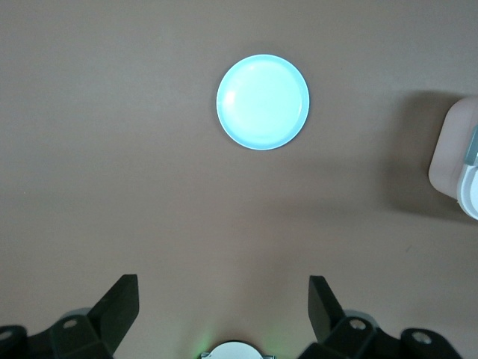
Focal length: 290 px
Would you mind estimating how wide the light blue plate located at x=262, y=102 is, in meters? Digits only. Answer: 0.188
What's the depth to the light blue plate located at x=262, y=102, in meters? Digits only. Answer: 0.590
